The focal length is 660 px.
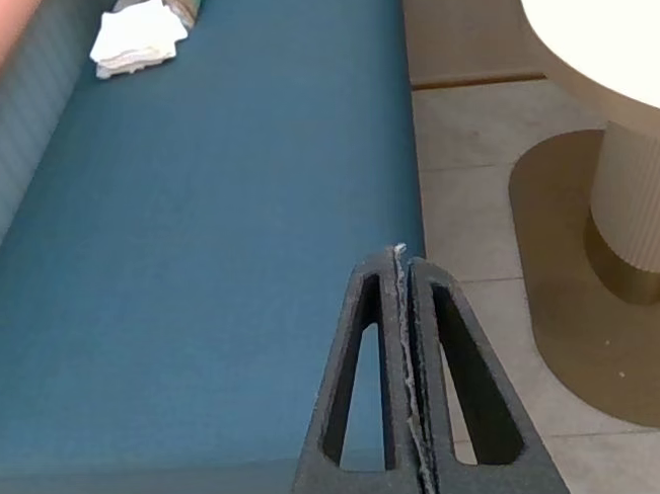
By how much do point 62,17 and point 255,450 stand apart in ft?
2.52

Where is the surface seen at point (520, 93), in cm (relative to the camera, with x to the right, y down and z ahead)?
(46.0, -36.8, 161.5)

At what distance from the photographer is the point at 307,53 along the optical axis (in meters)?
0.99

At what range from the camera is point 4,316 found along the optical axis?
721 millimetres

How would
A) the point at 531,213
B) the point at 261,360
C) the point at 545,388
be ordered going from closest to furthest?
the point at 261,360
the point at 545,388
the point at 531,213

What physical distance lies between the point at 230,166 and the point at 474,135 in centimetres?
84.7

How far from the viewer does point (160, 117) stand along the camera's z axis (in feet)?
3.07

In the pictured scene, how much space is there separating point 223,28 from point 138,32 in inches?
5.21

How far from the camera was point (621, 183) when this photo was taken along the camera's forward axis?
1.04 meters

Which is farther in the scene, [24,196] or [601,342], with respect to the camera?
[601,342]

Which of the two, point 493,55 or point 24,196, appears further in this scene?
point 493,55

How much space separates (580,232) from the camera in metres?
1.28

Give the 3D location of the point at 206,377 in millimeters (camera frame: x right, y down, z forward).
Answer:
(-118, 125, 624)

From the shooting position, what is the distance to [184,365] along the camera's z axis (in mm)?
637

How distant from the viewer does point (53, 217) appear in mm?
829

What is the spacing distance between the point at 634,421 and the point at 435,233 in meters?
0.52

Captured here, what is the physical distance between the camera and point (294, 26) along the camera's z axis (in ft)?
3.44

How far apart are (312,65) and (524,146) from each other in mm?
689

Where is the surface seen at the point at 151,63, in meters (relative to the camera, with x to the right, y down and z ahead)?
(-0.275, -0.282, 1.042)

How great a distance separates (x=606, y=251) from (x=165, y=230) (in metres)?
0.77

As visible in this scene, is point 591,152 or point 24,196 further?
point 591,152

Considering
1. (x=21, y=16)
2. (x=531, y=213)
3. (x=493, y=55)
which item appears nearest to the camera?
(x=21, y=16)

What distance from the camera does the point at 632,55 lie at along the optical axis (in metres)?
0.40
